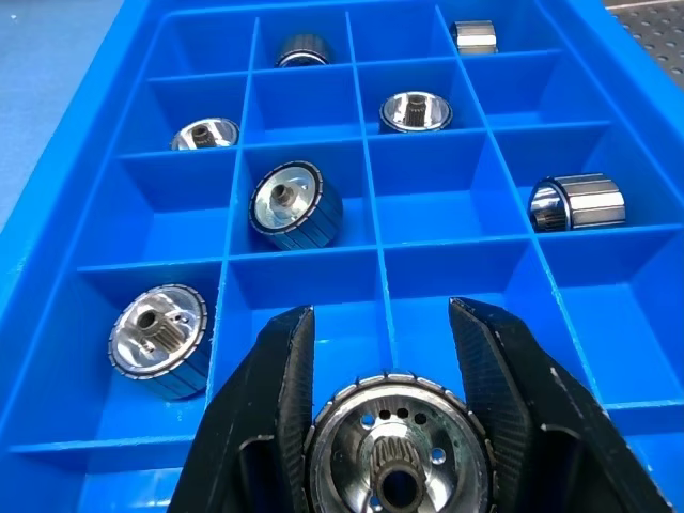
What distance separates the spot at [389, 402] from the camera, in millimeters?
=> around 88 millimeters
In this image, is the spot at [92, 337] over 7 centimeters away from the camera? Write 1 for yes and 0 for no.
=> 1
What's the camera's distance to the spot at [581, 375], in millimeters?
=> around 107 millimeters
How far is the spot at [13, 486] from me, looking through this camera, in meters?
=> around 0.103 meters
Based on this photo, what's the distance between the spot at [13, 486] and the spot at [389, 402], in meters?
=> around 0.097 meters
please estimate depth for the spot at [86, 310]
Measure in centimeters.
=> around 14.0 centimeters
